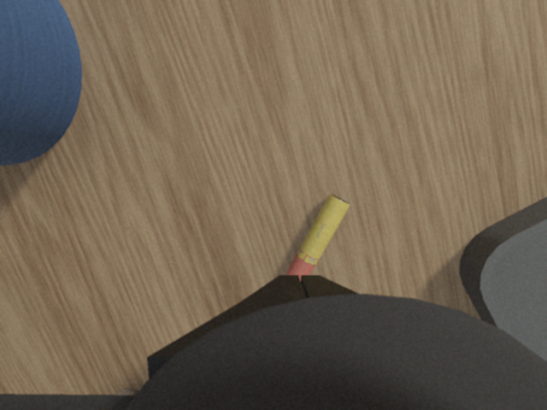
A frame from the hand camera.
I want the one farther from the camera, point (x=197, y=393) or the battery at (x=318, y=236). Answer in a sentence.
Measured from the camera, the farther of point (x=197, y=393) and the battery at (x=318, y=236) is the battery at (x=318, y=236).

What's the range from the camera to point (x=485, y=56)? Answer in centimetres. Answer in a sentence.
Seen from the camera, point (x=485, y=56) lies at a depth of 11.1cm.

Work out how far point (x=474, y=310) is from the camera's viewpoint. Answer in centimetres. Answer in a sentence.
Point (x=474, y=310) appears at a camera distance of 13.3cm.

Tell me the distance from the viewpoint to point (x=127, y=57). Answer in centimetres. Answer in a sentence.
The distance from the camera to point (x=127, y=57) is 11.8cm.

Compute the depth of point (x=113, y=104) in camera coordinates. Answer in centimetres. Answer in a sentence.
The distance between the lens and point (x=113, y=104) is 12.2cm.

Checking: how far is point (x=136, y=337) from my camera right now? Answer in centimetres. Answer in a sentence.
The depth of point (x=136, y=337) is 14.5cm.

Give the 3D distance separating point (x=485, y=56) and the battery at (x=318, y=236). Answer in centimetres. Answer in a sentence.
Going straight from point (x=485, y=56) to the battery at (x=318, y=236) covers 10.4cm.

